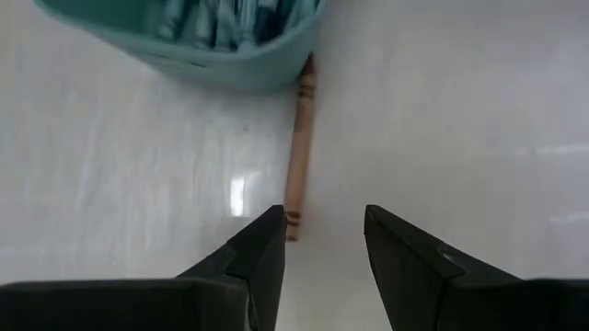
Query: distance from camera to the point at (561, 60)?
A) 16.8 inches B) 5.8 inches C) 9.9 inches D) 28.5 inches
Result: B) 5.8 inches
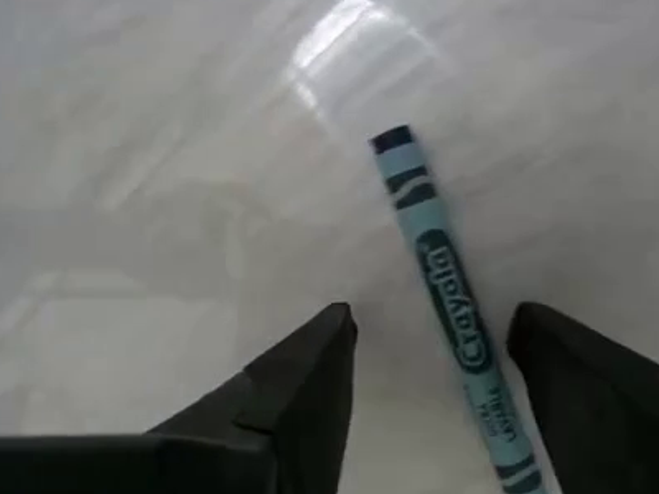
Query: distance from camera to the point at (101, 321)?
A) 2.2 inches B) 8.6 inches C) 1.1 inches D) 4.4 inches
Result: D) 4.4 inches
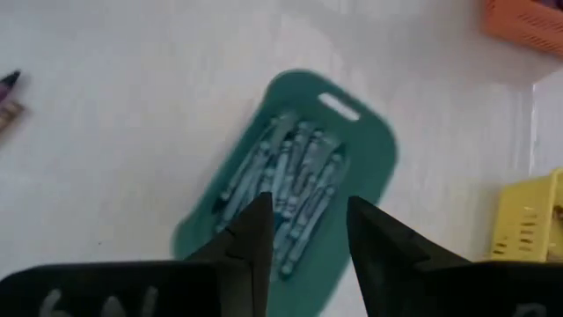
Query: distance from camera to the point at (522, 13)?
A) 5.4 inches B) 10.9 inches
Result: B) 10.9 inches
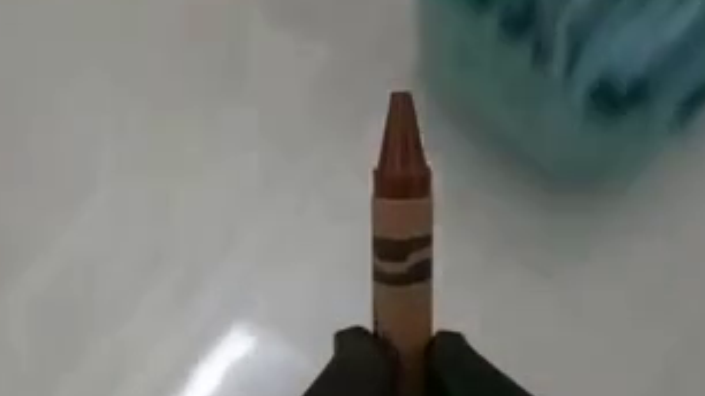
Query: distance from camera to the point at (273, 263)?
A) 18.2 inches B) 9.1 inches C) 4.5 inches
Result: B) 9.1 inches
